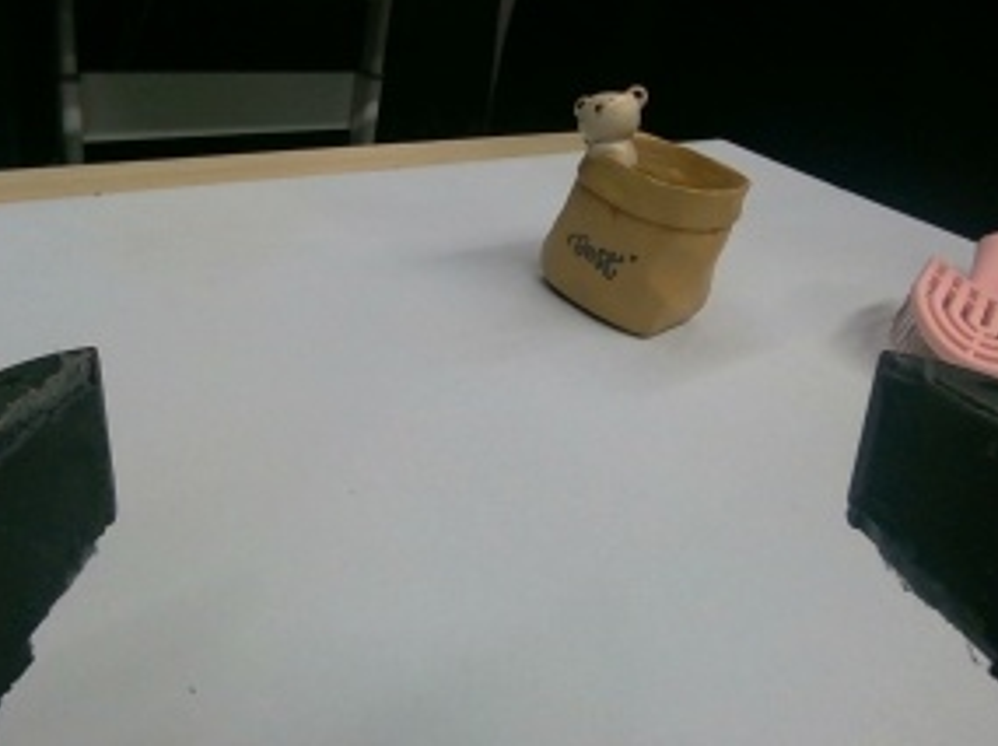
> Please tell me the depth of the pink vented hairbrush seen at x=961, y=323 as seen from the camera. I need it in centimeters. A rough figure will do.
37
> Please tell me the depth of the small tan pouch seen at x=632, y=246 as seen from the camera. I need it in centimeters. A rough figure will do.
35
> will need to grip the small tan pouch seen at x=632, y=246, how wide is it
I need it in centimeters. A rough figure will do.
7
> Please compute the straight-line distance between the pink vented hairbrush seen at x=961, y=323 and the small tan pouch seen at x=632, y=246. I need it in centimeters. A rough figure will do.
17
